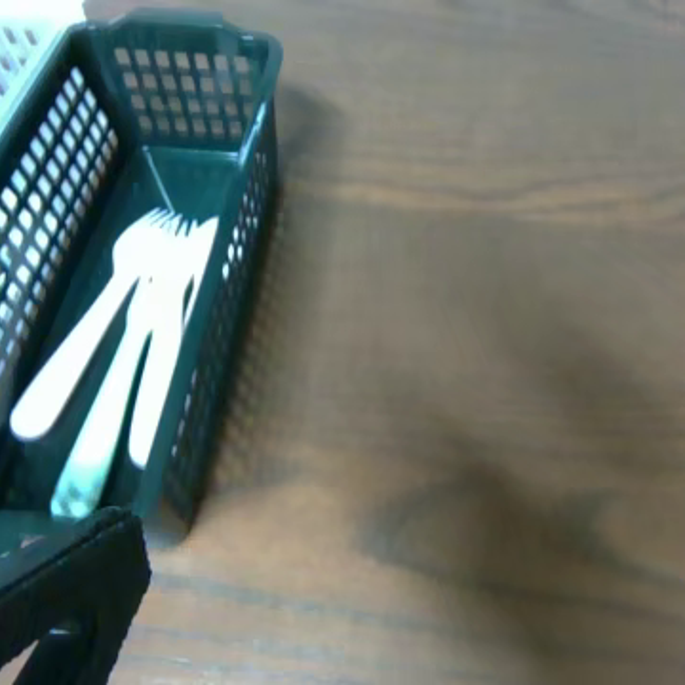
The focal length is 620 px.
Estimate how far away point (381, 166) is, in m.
0.43
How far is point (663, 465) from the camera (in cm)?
32.4
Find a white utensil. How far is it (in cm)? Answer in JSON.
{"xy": [44, 398], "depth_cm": 31.3}
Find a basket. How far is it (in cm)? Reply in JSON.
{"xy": [137, 134], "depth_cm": 40.9}
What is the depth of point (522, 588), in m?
0.29
